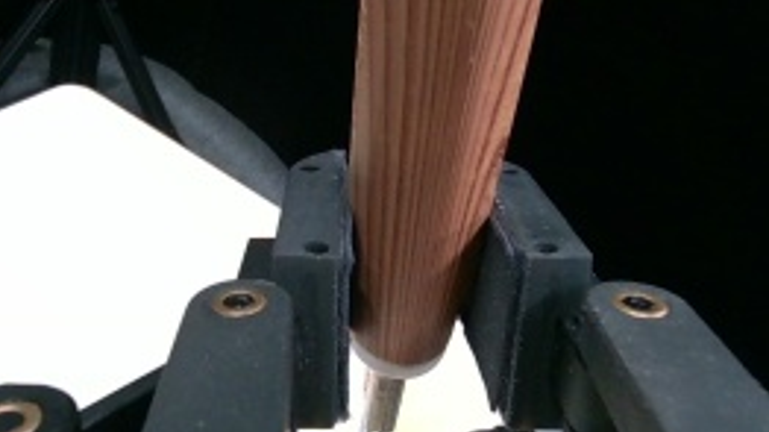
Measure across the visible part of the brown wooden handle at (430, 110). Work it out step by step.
Real size ≈ 2.1 cm
Edge pixels: (353, 103), (510, 119)
Apparent size = √((510 − 353)² + (119 − 103)²) = 158 px
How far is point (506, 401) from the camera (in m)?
0.090
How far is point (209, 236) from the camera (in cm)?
53.5
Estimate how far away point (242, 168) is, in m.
1.540
